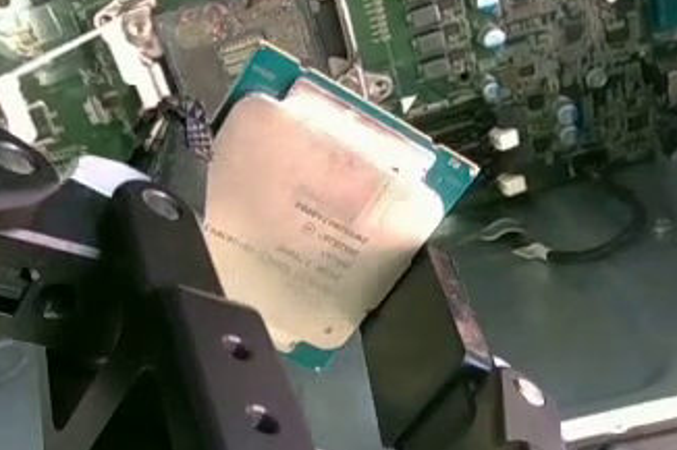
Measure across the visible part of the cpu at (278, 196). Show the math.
True size ≈ 4.4 cm
Opposite edges: (206, 153), (404, 271)
Size in the image = √((404 - 206)² + (271 - 153)²) = 230 px
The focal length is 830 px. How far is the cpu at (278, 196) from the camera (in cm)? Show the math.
Depth = focal length · true size / size in the image = 830 · 4.4 / 230 = 15.9 cm
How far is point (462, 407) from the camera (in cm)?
12.7
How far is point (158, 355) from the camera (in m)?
0.09
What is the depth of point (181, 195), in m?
0.14
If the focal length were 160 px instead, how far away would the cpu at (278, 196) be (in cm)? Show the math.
Depth = focal length · true size / size in the image = 160 · 4.4 / 230 = 3.1 cm
